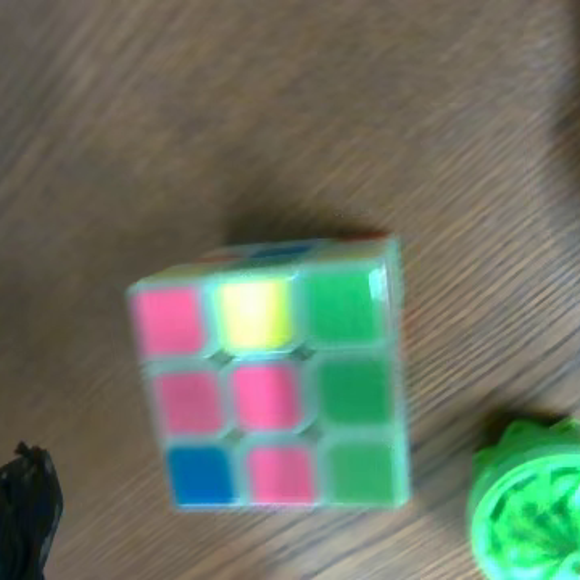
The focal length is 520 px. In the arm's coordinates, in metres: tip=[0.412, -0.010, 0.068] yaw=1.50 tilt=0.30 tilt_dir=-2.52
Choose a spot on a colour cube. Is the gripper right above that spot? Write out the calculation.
Colour cube: at (269, 319)
Going straight down, the gripper lands at: (330, 428)
Error right in the picture: about -0.014 m
Error up in the picture: about 0.024 m
Picture right, in the arm's axes = (cos(yaw), sin(yaw)) = (cos(1.50), sin(1.50)) = (0.071, 0.997)
Picture up, in the arm's axes = (-sin(yaw), cos(yaw)) = (-0.997, 0.071)
Move = error right * picture right + error up * picture up = -0.014 * (0.071, 0.997) + 0.024 * (-0.997, 0.071) = (-0.025, -0.012) m
Target = tip + move = (0.412, -0.010) + (-0.025, -0.012) = (0.387, -0.022) m
Distance to move = sqrt((-0.025)^2 + (-0.012)^2) = 0.028 m
Lined up (within 0.02 m)? 0.028 >= 0.02, so no
